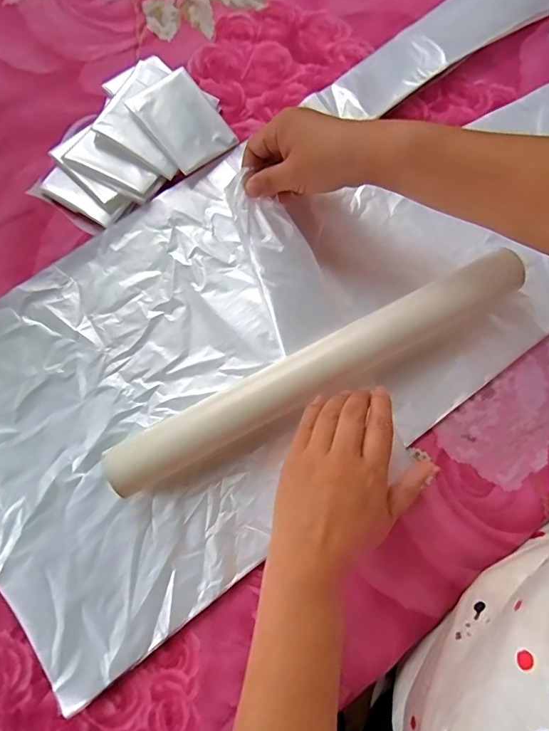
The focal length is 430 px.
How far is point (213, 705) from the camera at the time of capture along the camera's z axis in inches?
12.23

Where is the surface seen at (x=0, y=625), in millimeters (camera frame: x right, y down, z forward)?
(-207, 197, 318)

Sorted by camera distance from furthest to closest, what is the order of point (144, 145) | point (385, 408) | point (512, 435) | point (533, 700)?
point (144, 145) > point (512, 435) > point (385, 408) > point (533, 700)

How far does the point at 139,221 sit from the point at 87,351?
0.13 metres

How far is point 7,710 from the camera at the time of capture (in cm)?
30.5

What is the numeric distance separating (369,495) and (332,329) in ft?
0.51

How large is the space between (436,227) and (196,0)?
0.34 m

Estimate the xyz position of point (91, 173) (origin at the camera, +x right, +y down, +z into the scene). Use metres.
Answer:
(-0.164, -0.172, 0.385)

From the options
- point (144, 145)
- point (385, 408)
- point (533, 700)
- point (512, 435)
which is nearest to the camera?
point (533, 700)

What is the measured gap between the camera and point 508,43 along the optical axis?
42.9cm

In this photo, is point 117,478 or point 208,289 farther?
point 208,289

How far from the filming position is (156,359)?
363 mm

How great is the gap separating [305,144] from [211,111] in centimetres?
13.4

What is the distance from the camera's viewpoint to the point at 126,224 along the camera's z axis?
1.263 ft

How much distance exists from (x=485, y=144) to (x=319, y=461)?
234 millimetres

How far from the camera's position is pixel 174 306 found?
0.37 meters

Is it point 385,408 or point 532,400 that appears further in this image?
point 532,400

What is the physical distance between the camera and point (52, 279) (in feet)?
1.23

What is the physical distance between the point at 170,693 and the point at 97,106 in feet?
1.68

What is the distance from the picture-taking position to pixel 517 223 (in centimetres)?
28.9

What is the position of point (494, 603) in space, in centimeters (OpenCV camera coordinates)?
(14.9, 16.2, 28.7)

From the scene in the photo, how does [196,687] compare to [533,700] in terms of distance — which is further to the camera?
[196,687]

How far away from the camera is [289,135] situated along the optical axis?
32.3 centimetres
